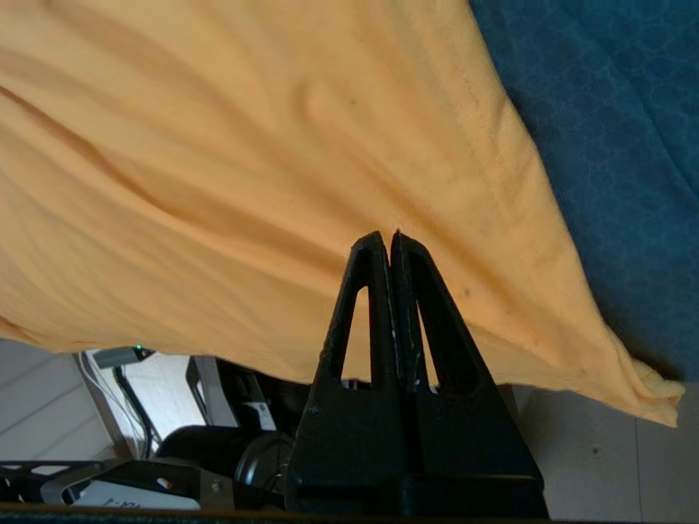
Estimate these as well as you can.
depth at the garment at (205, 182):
218 mm
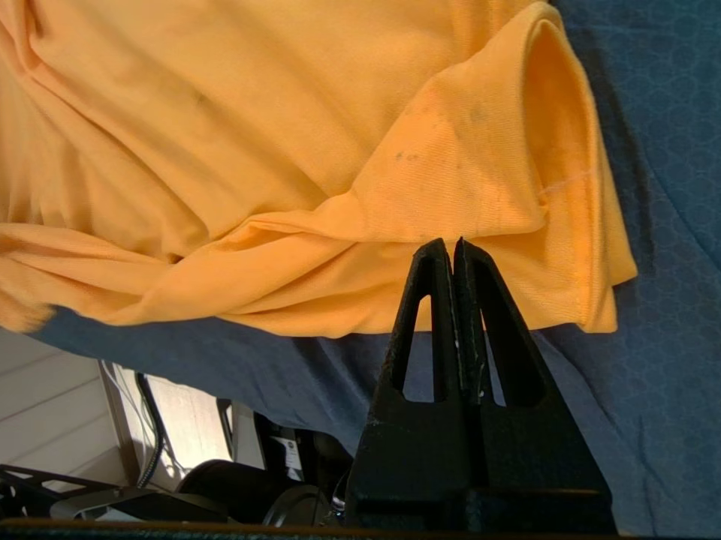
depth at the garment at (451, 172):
153 mm
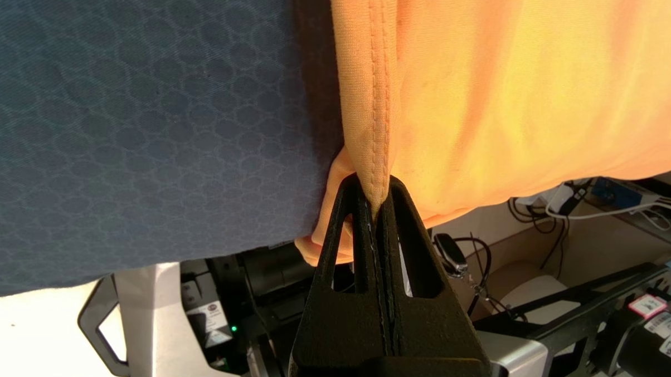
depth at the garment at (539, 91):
147 mm
